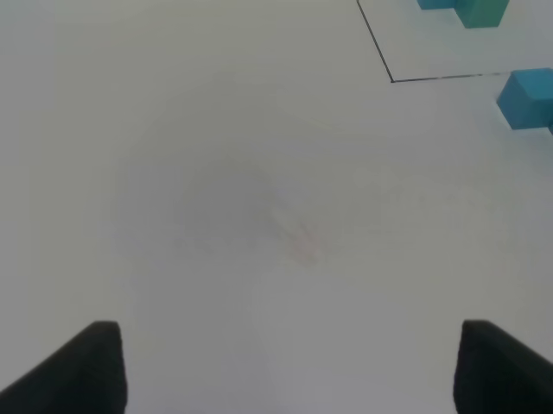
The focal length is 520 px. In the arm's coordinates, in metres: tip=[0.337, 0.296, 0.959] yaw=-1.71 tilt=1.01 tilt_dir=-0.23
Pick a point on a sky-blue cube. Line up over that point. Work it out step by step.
Sky-blue cube: at (527, 97)
Where the gripper would land: below the image
Error right in the image ≈ 0.255 m
Error up in the image ≈ 0.316 m
Image right, in the arm's axes = (cos(yaw), sin(yaw)) = (cos(-1.71), sin(-1.71)) = (-0.139, -0.990)
Image up, in the arm's axes = (-sin(yaw), cos(yaw)) = (0.990, -0.139)
Move = error right × image right + error up × image up = 0.255 × (-0.139, -0.990) + 0.316 × (0.990, -0.139) = (0.277, -0.296) m
Goal = tip + move = (0.337, 0.296) + (0.277, -0.296) = (0.614, 0.000) m
Distance to move = √(0.277² + (-0.296)²) = 0.405 m
Lined up already (within 0.02 m)? 0.405 ≥ 0.02, so no
